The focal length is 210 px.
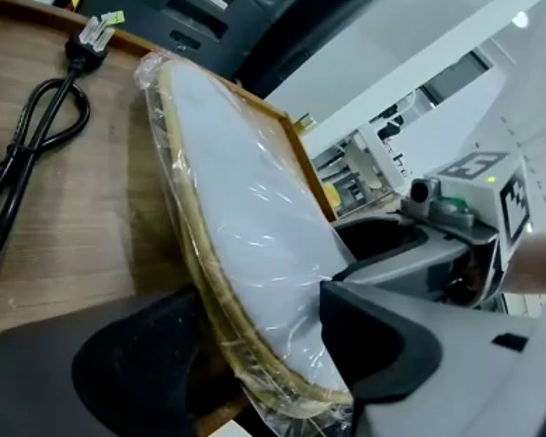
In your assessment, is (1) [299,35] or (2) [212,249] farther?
(1) [299,35]

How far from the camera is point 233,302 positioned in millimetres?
95

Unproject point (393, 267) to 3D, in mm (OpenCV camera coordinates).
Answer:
(68, 29, 111)

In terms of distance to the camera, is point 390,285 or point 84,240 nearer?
point 84,240

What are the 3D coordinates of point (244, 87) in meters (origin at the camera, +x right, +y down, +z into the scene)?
(-0.136, -0.642, 0.911)

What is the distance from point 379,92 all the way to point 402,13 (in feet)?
0.895

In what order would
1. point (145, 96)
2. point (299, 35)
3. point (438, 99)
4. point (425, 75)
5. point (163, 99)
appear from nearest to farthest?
1. point (163, 99)
2. point (145, 96)
3. point (425, 75)
4. point (299, 35)
5. point (438, 99)

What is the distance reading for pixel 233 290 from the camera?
97 mm

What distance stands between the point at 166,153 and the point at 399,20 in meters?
0.777

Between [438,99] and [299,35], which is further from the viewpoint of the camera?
[438,99]

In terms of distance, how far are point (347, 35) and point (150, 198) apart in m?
0.773

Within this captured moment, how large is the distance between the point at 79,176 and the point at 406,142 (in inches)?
222.27

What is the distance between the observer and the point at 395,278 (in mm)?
109

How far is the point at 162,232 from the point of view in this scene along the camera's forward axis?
4.87 inches

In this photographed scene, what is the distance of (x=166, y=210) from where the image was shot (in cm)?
13.1

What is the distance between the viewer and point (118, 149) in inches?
4.52

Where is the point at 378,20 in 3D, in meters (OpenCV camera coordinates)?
(0.346, -0.606, 0.453)

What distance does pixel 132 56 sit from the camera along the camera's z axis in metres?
0.136

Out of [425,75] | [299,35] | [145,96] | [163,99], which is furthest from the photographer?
[299,35]

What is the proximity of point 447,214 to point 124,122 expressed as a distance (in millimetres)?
255

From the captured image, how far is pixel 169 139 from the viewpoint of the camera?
106 millimetres

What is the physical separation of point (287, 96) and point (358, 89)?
0.834 feet

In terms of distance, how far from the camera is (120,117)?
0.120m
